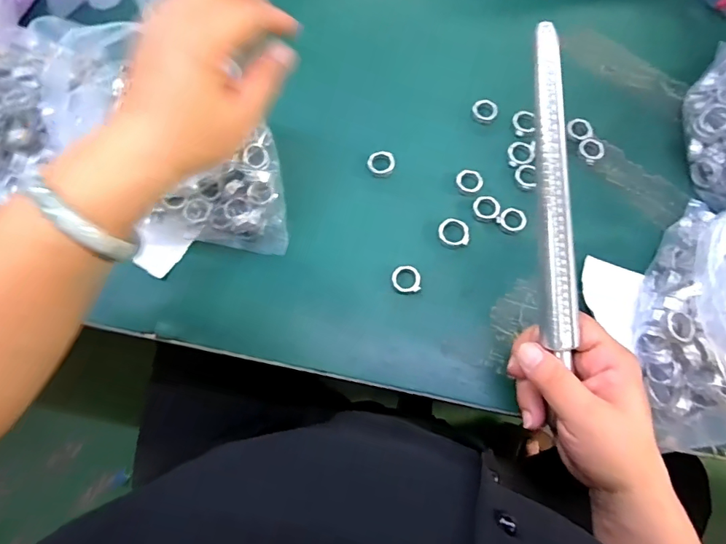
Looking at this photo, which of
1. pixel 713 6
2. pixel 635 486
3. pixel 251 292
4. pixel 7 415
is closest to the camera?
pixel 635 486

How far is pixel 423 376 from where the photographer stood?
34.0cm

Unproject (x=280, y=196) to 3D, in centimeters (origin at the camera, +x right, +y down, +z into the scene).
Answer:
(-6.5, -6.1, 37.8)

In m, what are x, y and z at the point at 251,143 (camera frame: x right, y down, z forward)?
(-0.089, -0.105, 0.381)

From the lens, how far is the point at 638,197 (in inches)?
14.48

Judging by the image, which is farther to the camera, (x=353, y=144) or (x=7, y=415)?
(x=353, y=144)

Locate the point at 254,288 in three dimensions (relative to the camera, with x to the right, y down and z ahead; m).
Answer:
(-0.082, 0.011, 0.366)

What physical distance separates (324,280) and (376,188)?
0.290ft

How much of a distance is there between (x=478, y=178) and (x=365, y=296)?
136 millimetres

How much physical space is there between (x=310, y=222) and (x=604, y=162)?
10.15 inches

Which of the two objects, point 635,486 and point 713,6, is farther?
point 713,6

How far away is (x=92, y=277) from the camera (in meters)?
0.289

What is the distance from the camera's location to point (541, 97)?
23.3 centimetres

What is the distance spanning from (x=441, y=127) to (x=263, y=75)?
18.0 cm

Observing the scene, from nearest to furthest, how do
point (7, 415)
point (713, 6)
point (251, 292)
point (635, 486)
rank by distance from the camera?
point (635, 486) → point (7, 415) → point (251, 292) → point (713, 6)

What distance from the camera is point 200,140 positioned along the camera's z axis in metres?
0.254

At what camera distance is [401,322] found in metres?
0.350

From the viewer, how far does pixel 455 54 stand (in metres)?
0.417

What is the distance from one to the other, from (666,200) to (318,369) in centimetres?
31.4

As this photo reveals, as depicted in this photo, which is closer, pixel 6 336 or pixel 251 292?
pixel 6 336

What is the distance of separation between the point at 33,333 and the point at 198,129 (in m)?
0.146

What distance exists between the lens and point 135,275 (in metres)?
0.368

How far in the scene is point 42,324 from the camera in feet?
0.911
